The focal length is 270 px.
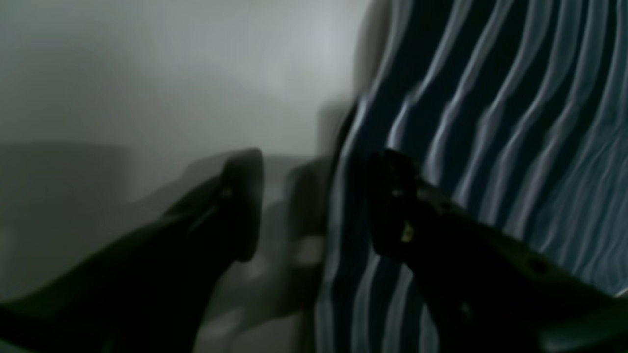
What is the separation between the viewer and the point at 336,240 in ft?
0.411

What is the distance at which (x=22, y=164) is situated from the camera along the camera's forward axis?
99mm

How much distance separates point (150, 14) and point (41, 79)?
46 millimetres

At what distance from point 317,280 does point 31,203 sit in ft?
0.404

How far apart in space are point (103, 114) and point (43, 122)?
21 millimetres

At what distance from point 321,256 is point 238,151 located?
0.062 metres

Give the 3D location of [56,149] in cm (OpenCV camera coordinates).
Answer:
(-10.1, -1.2, 10.1)

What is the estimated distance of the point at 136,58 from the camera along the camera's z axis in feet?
0.329

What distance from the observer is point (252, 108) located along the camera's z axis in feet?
0.377

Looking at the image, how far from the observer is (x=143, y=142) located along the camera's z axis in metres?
0.108

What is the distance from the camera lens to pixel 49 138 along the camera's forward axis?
0.327ft

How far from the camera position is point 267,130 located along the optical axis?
11.8 cm

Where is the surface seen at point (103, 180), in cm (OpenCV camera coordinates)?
(-8.8, 0.1, 10.7)

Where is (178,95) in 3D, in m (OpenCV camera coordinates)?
(-0.056, -0.034, 0.107)

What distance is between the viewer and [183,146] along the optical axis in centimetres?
11.2

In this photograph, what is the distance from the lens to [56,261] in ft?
0.361

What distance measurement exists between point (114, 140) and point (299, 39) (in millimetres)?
85

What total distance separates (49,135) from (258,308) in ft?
0.384
